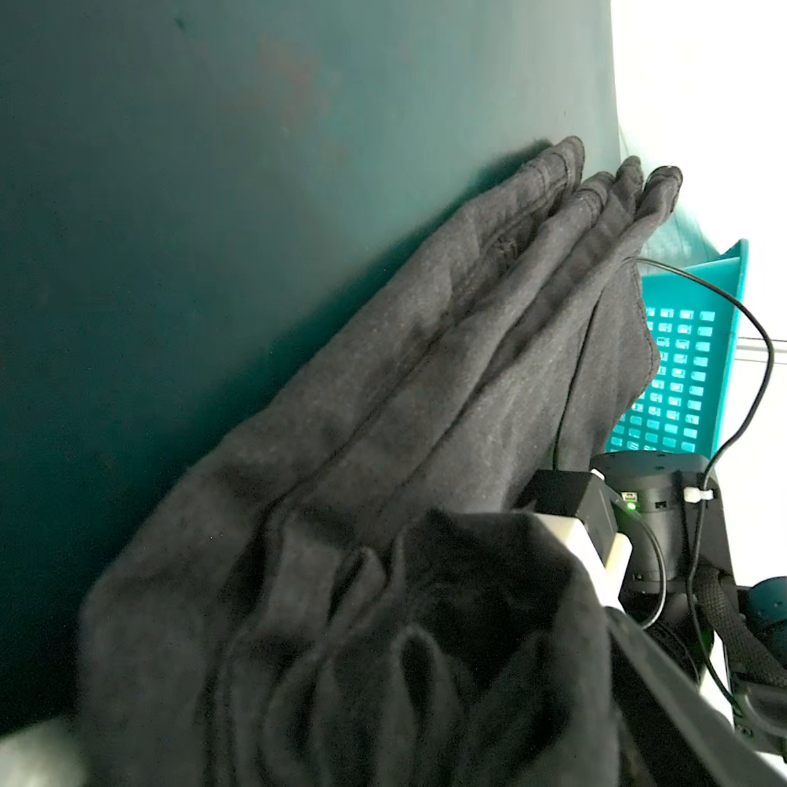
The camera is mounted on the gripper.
Which way do we move the teal plastic basket @ [683, 368] to line it up with the gripper, right or left in the photo?
Answer: left
Compared to the layered pants @ [432, 409], is the teal plastic basket @ [683, 368] more to the left or to the right in this photo?
Answer: right
Taking the teal plastic basket @ [683, 368] as the reference, is the layered pants @ [432, 409] farther or closer from the camera's point of view?
Answer: closer
